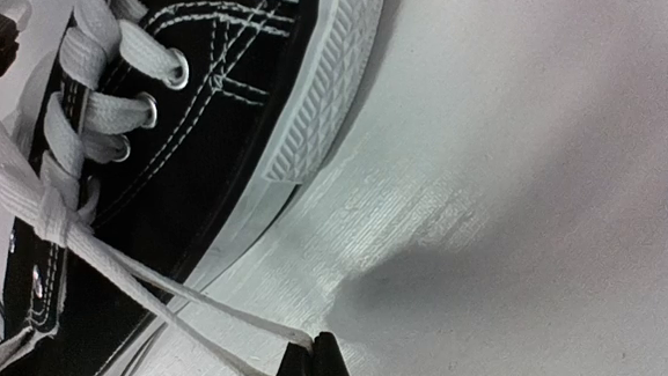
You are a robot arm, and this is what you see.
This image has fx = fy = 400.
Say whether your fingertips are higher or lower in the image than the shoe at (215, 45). lower
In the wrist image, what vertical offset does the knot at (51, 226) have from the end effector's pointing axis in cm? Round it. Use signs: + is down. -4
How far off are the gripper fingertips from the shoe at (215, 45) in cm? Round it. 8
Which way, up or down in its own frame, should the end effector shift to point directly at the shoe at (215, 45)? up
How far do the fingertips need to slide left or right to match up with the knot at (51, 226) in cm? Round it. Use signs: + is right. -6
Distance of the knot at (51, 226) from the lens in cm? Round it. 8
